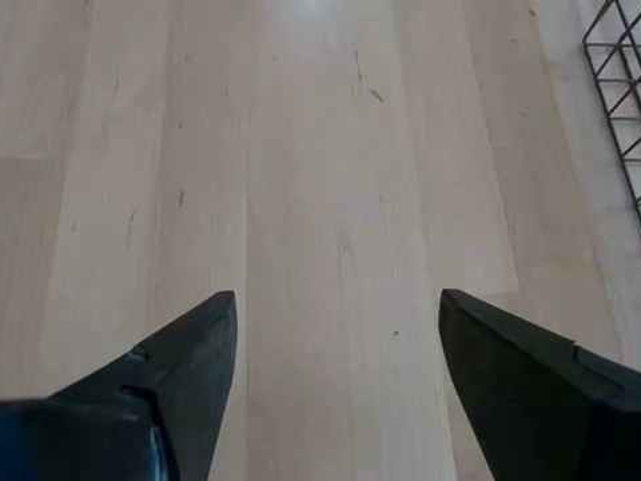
> Distance from pixel (414, 235) to pixel (263, 315), in centimeters?
9
> Quick one: depth of pixel (263, 315), in centimeters?
21
> Could you figure out which of pixel (242, 385) and pixel (298, 119) is farther away?
pixel (298, 119)
> distance camera pixel (414, 235)
Report lengths in centimeters.
23
> How far does pixel (242, 385) sit from pixel (640, 290), in centimeters?
21
